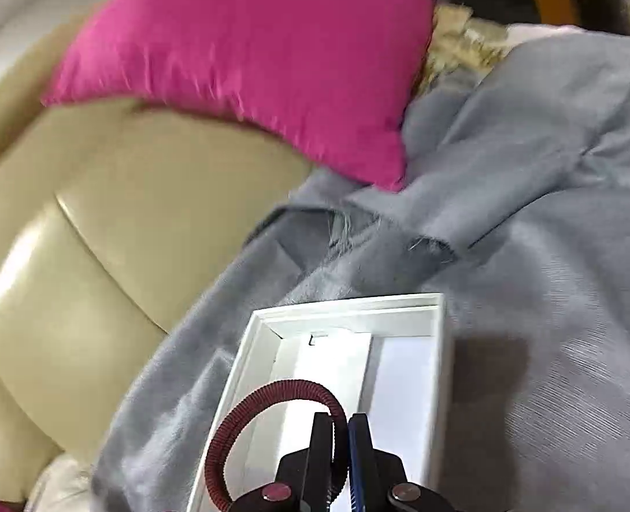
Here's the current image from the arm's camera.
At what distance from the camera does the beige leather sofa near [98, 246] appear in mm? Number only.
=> 310
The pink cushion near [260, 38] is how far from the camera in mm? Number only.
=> 263
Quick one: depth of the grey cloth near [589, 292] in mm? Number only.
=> 172
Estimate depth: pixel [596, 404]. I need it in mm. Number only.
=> 128
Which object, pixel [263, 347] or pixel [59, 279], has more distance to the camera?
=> pixel [59, 279]
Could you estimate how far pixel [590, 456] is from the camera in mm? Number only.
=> 113
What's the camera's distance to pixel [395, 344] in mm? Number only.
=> 219
